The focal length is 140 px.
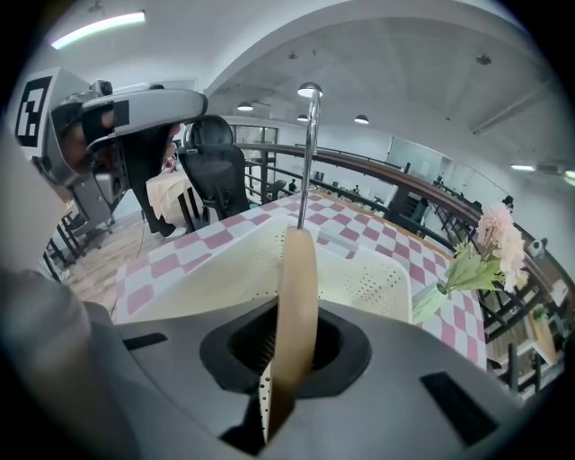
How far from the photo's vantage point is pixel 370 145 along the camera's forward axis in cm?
473.6

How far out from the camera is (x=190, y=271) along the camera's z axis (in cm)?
14.1

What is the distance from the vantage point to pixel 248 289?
25.4 cm

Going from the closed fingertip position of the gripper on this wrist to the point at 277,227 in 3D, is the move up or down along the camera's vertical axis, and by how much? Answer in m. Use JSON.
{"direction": "up", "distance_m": 0.056}

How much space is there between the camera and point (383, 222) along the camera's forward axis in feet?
1.911

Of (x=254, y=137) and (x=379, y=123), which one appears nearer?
(x=379, y=123)

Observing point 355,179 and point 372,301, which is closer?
point 372,301

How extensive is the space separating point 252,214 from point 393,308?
521 mm

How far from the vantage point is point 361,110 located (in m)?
3.888

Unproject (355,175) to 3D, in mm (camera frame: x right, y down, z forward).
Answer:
(3134, -2497, 5739)

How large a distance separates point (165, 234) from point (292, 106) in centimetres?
617.1

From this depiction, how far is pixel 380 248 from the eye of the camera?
430mm

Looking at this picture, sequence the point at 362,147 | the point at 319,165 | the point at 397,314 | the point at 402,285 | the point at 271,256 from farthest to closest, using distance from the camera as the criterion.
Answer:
the point at 319,165
the point at 362,147
the point at 271,256
the point at 402,285
the point at 397,314

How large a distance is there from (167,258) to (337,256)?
443 mm

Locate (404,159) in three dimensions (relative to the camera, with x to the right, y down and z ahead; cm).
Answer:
(489.3, -292.7, 430.1)

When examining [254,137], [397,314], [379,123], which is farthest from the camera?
[254,137]

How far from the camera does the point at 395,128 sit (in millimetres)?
3635

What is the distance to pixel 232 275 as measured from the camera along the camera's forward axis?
0.203 metres

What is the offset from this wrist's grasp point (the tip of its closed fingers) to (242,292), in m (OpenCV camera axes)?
(-0.081, 0.068, 0.132)

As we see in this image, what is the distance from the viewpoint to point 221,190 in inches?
29.83

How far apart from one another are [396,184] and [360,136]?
6059 millimetres

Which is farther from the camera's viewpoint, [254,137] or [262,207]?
[254,137]

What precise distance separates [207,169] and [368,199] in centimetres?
94.3

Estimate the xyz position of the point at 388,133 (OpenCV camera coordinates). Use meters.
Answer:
(3.956, -3.775, 3.973)

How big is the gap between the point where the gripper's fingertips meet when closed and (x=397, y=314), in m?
0.163

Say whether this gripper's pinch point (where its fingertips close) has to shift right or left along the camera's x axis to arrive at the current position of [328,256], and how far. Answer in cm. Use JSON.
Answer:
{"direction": "right", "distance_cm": 8.2}

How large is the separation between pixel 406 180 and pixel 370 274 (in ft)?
2.233
